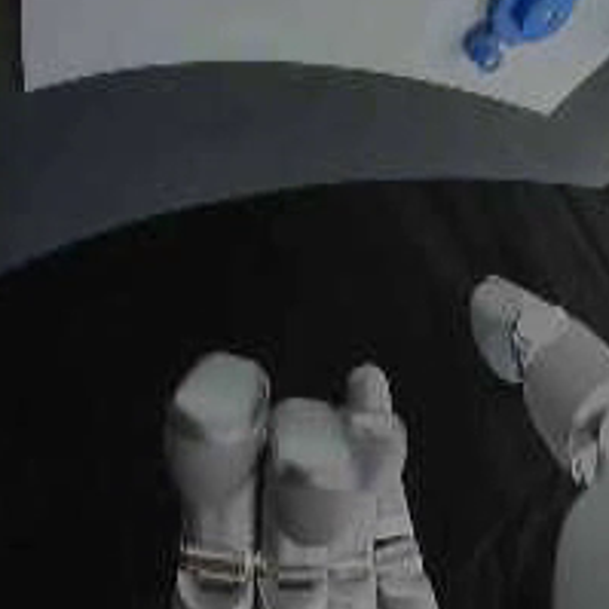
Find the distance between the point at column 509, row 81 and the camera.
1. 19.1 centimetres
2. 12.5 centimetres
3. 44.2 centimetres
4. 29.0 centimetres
4
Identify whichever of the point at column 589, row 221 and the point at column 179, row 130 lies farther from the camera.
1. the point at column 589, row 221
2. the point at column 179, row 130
1
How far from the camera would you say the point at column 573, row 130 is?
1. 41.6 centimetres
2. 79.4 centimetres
1
